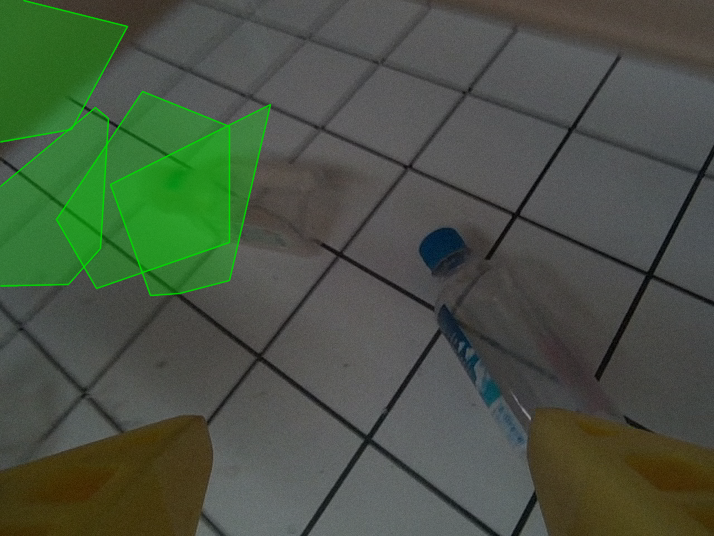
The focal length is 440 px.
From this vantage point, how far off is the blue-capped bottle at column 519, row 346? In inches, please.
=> 11.7
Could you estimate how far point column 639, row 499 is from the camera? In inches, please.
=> 2.3
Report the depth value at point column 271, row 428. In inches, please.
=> 11.9
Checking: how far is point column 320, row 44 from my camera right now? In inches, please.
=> 18.8
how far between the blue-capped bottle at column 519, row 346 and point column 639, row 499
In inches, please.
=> 9.9
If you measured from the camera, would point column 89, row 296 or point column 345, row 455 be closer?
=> point column 345, row 455
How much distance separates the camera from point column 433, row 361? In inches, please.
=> 11.9
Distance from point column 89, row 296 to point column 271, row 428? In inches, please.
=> 8.1
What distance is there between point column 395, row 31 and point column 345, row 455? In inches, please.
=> 16.4
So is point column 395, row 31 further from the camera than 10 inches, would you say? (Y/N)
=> Y
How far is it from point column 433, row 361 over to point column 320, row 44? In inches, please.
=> 14.5
